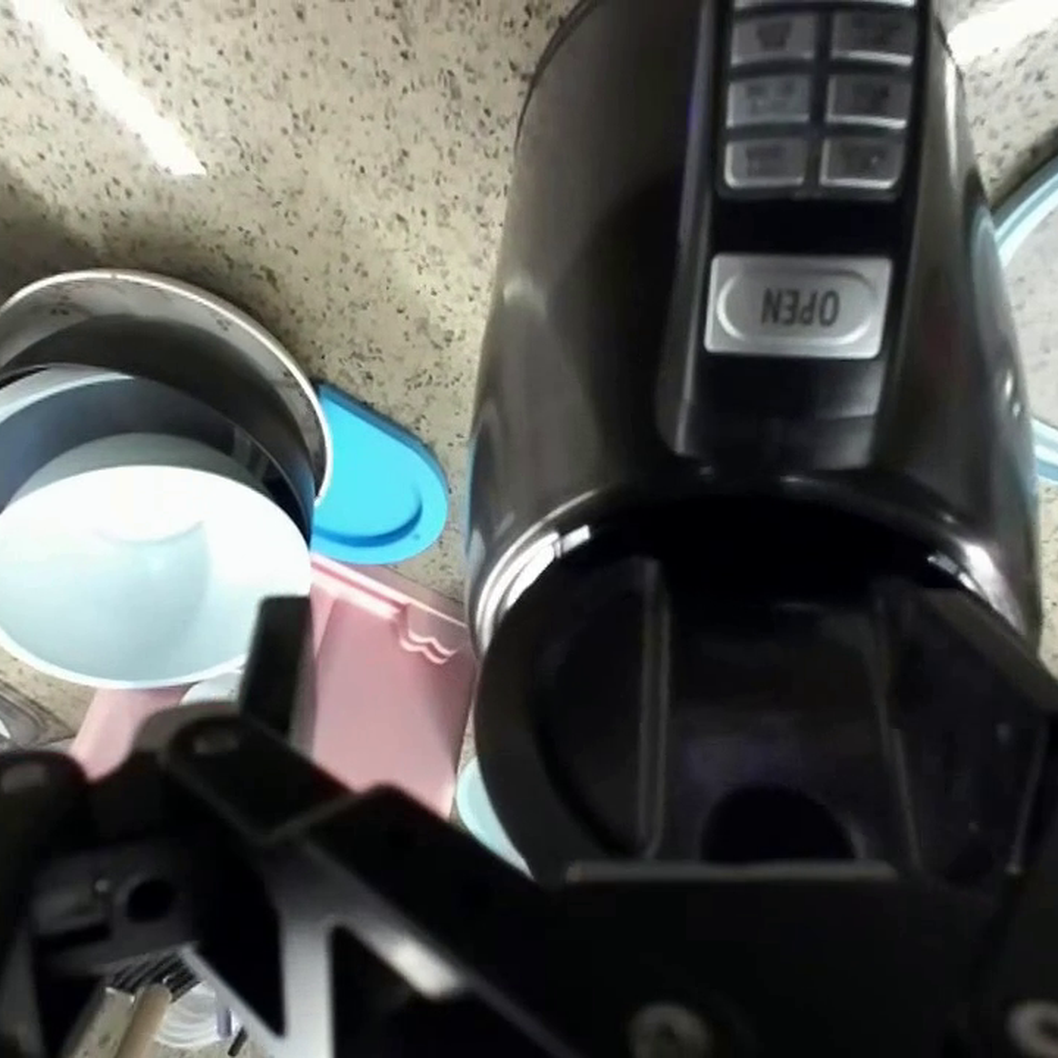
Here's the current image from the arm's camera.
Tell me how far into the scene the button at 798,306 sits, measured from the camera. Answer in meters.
Close to 0.201 meters.
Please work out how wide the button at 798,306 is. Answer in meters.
0.018 meters, roughly.
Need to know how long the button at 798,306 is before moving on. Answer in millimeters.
31 millimeters end to end.
